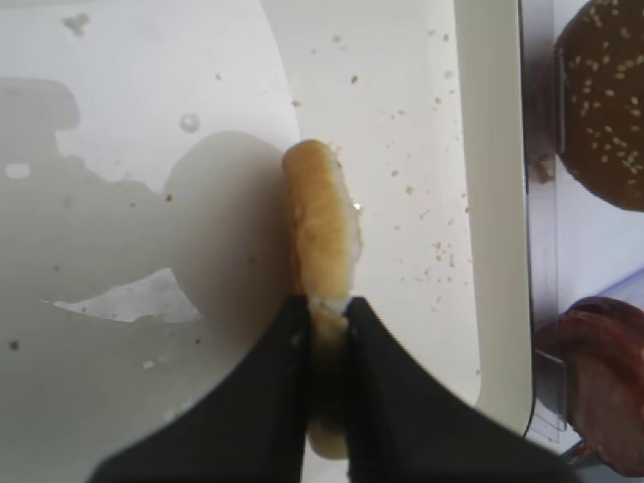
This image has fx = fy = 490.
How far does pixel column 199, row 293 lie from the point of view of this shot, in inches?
Around 6.5 inches.
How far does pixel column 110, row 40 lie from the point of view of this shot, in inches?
Around 5.5 inches.
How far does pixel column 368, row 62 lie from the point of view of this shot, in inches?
Around 7.2 inches.
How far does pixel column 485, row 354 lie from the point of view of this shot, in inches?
Around 9.6 inches.
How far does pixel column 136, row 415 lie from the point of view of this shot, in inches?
Around 6.4 inches.
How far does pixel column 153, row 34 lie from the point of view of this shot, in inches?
Around 5.7 inches.
